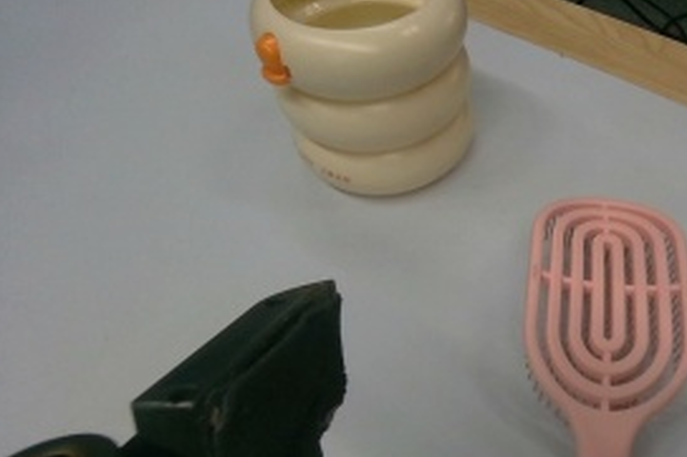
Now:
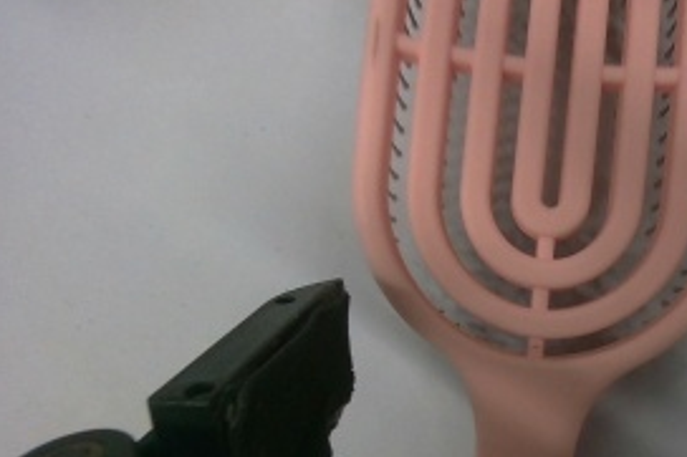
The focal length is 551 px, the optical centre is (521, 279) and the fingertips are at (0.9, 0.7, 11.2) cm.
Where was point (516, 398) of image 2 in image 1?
[597, 432]
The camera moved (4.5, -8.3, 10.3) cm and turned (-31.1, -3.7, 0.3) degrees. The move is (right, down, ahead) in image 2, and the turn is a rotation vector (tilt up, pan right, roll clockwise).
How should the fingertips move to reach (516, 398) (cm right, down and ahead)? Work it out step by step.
In image 1: (597, 432)
Lens distortion: small
Corrected for the turn = (597, 432) rotated by (31.1, 3.7, -0.3) degrees = (635, 125)
Parallax in y = 125 - 398 = -273 px
Pixels from centre = 125 - 279 = -154 px
Depth = (focal length * move down - pixels from centre * move ahead) / parallax = (551 * (-8.3) - (-154) * 10.3) / (-273) = (-4573.3 - (-1586.2)) / (-273) = -2987.1 / (-273) = 10.9 cm
Right of the camera = (x - centre x) * depth / focal length = (516 - 521) * 10.9 / 551 = -0.1 cm
Down from the camera = (y - centre y) * depth / focal length = (398 - 279) * 10.9 / 551 = 2.4 cm
From the fingertips = (right, down, depth) - fingertips = (-0.1, 2.4, 10.9) - (0.9, 0.7, 11.2) = (-1.0, 1.7, -0.3) cm
Would the fingertips close on that exact spot? maybe
